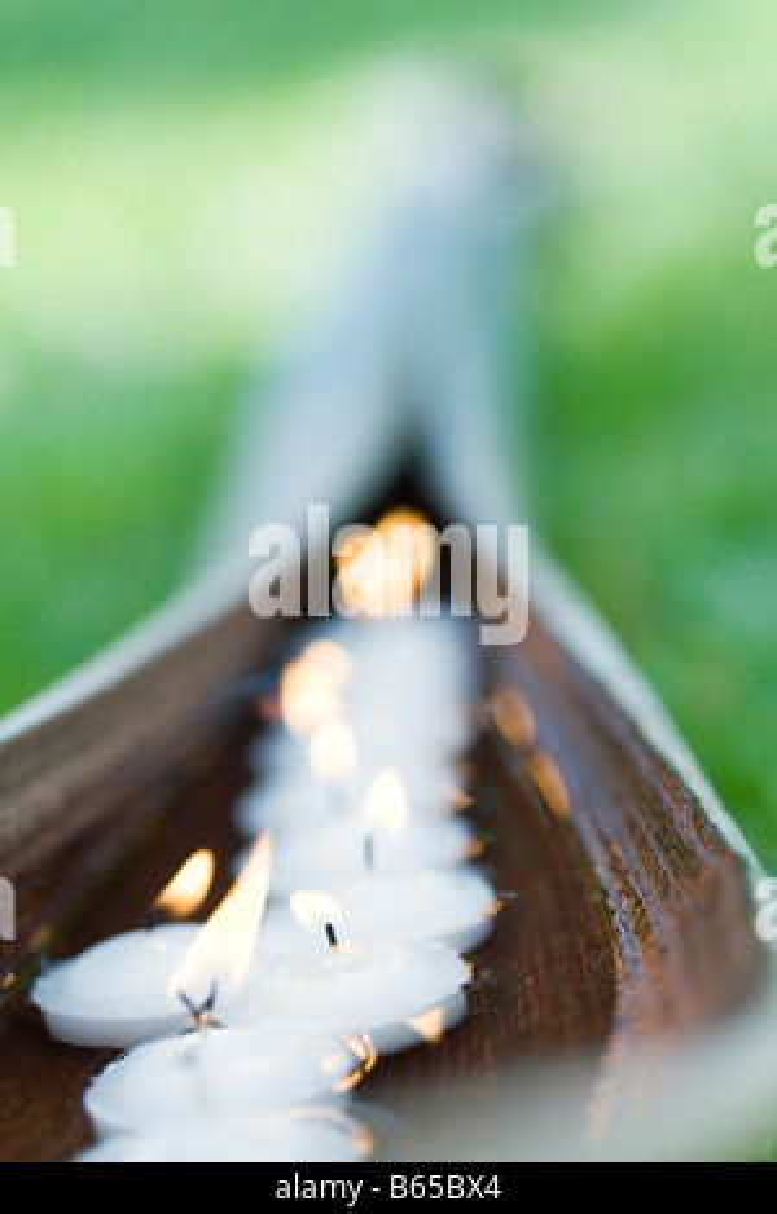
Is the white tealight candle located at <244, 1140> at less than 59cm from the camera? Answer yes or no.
Yes.

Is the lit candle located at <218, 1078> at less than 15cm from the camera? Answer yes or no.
No.

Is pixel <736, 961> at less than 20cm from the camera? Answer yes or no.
No.

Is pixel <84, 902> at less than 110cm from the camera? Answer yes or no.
Yes.

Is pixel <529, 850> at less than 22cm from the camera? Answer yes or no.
No.

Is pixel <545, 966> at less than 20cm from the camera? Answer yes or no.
No.

